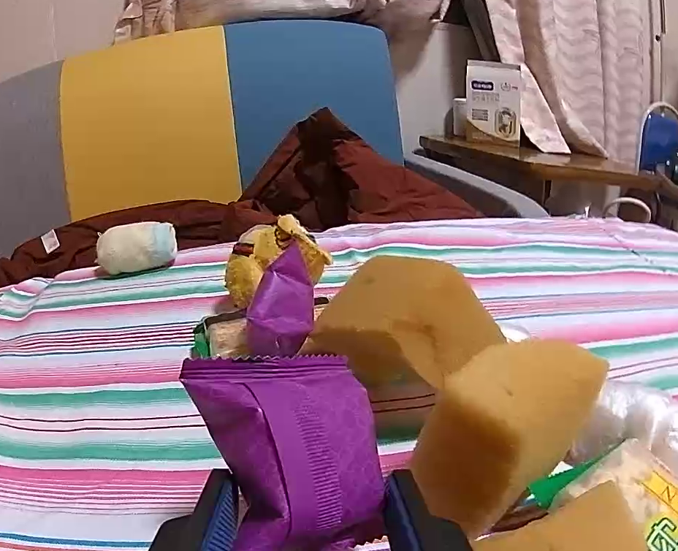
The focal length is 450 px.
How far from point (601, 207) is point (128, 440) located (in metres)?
1.183

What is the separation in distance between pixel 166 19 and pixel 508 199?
91.3 centimetres

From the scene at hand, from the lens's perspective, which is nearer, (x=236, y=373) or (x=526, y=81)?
(x=236, y=373)

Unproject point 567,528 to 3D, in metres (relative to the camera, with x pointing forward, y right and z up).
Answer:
(0.089, 0.059, -0.060)

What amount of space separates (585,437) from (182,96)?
0.945 m

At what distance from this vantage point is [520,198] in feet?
2.304

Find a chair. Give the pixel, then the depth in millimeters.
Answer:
[174,120], 868 millimeters

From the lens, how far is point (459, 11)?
3.996ft

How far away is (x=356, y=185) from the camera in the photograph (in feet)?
2.473

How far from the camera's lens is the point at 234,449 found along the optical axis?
0.098 metres

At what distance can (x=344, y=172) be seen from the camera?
0.769 m

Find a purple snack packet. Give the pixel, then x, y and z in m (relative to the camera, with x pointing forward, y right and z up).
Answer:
(298, 451), at (0.096, -0.009, -0.039)

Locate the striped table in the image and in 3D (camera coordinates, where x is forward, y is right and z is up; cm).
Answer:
[28,436], at (17.7, -15.8, -7.5)

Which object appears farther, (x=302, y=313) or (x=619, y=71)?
(x=619, y=71)

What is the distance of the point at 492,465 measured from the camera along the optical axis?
0.371 ft

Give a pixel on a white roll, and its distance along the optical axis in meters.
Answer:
(137, 245), 0.363 meters

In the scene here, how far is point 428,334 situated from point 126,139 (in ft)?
2.926

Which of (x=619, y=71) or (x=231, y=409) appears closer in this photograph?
(x=231, y=409)

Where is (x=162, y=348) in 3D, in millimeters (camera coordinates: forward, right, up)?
(259, -109, -43)

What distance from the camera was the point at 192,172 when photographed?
2.936ft

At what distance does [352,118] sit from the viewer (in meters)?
0.968
